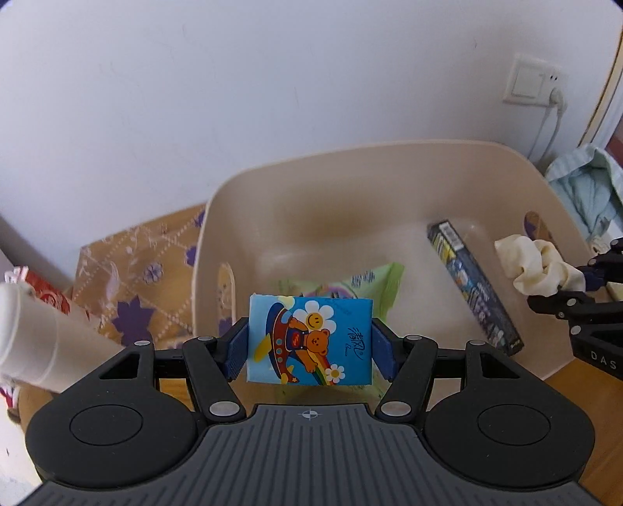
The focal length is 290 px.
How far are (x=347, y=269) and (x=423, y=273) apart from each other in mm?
85

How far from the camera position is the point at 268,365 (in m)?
0.119

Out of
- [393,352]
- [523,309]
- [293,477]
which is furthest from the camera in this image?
[523,309]

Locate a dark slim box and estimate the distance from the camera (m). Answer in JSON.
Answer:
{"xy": [473, 296], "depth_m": 0.269}

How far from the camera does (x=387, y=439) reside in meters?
0.053

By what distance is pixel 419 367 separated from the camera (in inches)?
3.10

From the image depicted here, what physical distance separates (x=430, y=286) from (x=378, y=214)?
9.6 centimetres

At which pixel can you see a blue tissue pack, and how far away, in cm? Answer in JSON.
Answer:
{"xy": [310, 341], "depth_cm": 12.1}

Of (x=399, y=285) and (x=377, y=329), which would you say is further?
(x=399, y=285)

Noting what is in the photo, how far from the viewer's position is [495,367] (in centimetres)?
7.5

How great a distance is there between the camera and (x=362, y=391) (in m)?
0.222

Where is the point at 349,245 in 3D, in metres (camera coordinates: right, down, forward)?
(0.039, -0.019, 0.324)

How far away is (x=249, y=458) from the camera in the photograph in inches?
1.86

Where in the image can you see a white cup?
(35,350)

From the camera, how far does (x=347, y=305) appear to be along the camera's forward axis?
124mm

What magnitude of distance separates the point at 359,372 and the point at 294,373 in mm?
28

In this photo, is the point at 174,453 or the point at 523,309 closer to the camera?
the point at 174,453

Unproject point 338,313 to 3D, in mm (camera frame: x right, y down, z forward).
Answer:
(10, 22, 123)

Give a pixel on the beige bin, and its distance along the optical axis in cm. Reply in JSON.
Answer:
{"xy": [351, 156], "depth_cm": 24.4}

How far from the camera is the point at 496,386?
6.3cm

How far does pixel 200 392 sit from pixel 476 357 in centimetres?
8.3
